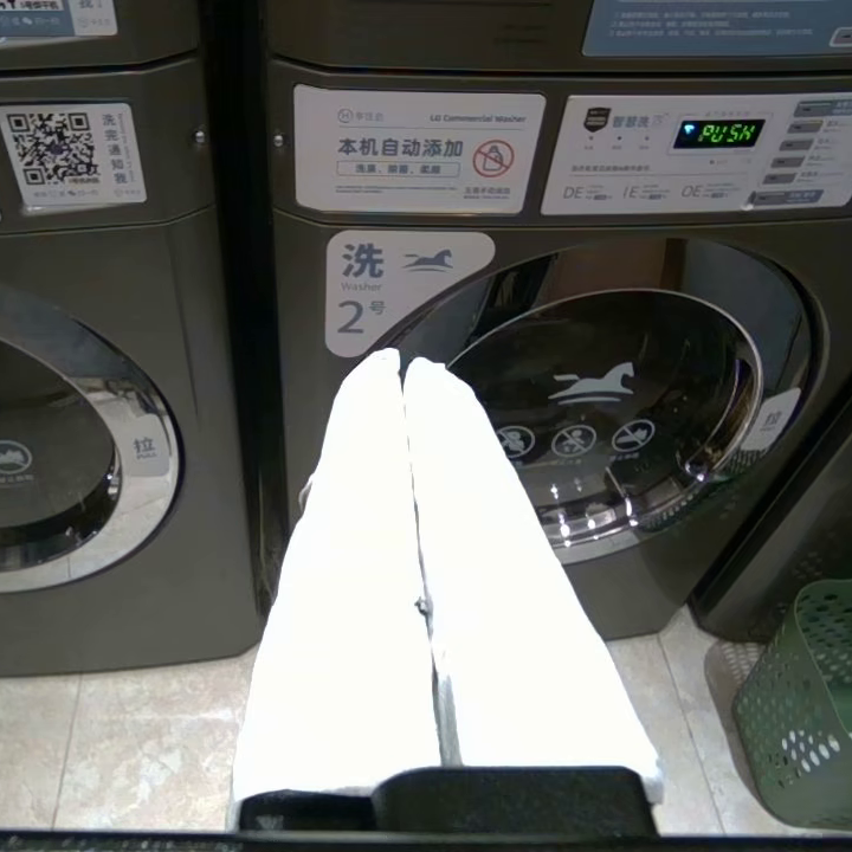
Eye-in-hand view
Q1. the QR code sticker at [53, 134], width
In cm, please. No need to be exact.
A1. 6 cm

